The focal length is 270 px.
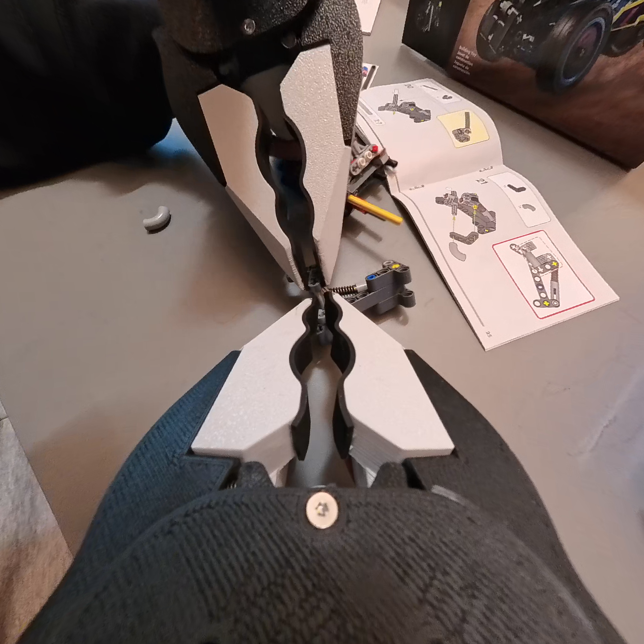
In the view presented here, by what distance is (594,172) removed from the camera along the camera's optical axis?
0.734 feet

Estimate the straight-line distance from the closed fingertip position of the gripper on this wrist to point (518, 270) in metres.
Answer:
0.140

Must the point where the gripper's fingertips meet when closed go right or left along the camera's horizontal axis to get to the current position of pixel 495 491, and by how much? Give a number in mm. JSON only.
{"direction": "right", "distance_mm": 36}

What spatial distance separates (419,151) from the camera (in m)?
0.215

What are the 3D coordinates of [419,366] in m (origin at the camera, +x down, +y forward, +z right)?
(0.014, 0.088, 0.031)

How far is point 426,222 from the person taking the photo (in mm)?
196

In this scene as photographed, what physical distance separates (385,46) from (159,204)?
0.301 metres

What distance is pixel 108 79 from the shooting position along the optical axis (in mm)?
182

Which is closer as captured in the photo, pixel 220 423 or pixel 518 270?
pixel 220 423

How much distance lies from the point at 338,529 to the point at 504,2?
36.4 cm

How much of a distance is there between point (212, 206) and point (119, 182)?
3.18 inches

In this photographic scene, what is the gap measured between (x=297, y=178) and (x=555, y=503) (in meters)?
0.258

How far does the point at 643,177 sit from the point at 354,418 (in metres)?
0.330

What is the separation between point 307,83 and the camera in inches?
4.71

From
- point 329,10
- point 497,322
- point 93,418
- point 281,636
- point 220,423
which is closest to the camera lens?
point 281,636

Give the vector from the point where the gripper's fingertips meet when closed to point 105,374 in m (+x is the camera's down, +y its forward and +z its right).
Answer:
(0.045, 0.005, -0.126)

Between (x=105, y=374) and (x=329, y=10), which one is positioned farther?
(x=105, y=374)

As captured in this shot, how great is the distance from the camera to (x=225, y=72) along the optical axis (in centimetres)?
12.3

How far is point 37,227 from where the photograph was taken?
198 mm

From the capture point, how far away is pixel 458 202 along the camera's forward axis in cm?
20.3

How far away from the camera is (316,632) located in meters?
0.037

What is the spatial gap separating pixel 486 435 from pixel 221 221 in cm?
20.6

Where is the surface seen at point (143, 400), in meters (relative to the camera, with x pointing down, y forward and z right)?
(0.044, 0.152, -0.101)

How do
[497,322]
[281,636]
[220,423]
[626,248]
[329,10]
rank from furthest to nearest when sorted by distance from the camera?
[626,248] > [497,322] > [329,10] > [220,423] > [281,636]

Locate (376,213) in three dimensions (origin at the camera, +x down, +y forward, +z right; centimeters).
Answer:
(-7.0, 17.5, 3.5)

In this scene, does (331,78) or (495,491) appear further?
(331,78)

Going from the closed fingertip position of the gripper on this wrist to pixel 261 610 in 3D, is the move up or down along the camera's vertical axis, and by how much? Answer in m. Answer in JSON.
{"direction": "down", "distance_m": 0.056}
